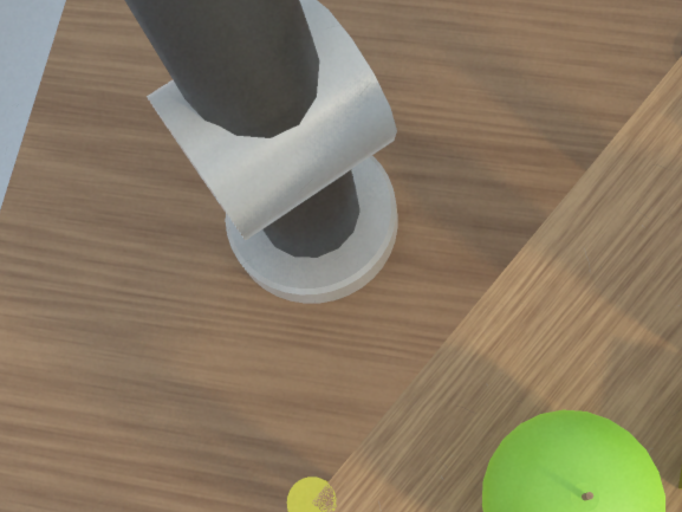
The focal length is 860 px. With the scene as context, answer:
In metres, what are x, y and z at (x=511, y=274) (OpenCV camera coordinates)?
(0.077, 0.009, 0.390)

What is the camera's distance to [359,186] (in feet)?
2.327

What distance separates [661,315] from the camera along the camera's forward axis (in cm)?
37.7

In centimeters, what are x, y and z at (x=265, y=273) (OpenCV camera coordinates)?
(-6.1, 1.4, 69.5)

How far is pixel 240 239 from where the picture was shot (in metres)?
0.706

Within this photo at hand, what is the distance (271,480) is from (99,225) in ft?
0.888

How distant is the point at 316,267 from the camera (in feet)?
2.269

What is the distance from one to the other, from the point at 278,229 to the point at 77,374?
22.6cm

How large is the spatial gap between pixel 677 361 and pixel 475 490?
0.104 metres

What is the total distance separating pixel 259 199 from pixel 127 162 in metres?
0.303

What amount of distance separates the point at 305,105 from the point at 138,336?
0.313m

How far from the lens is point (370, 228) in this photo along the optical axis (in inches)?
27.44

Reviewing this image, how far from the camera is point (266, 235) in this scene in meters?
0.705

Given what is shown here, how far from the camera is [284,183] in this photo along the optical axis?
519 millimetres

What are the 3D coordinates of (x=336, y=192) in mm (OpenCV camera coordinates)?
(-3, -45, 607)

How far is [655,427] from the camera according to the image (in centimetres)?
36.3

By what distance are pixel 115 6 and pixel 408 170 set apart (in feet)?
1.084

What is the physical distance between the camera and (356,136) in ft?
1.720
